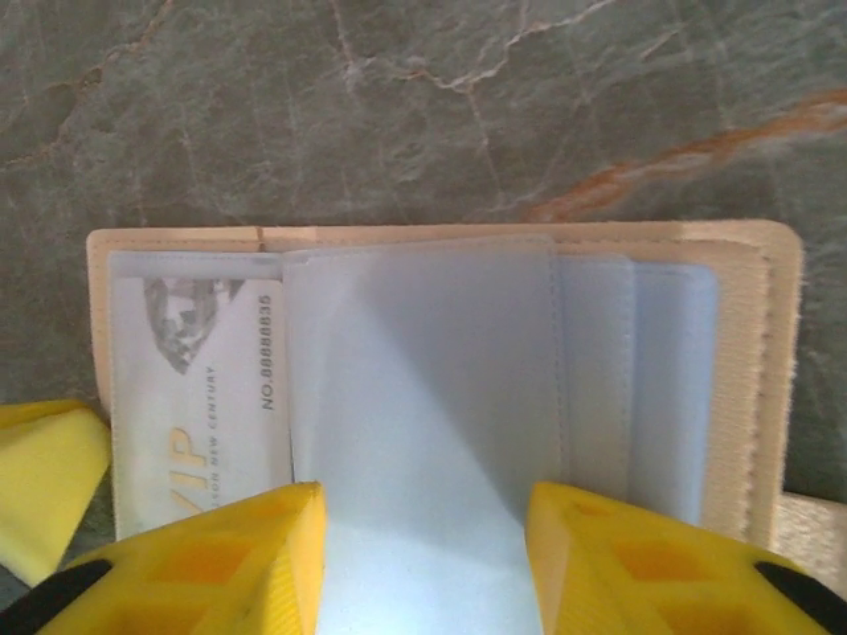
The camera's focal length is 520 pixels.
With the pale blue credit card @ x=199, y=384 as the reference, the card holder @ x=761, y=384 lies to the right in the picture.
Gripper direction (vertical, image) to get away from the card holder @ x=761, y=384: down.
In terms of distance from the viewer, the pale blue credit card @ x=199, y=384 is, compared with the card holder @ x=761, y=384, farther.
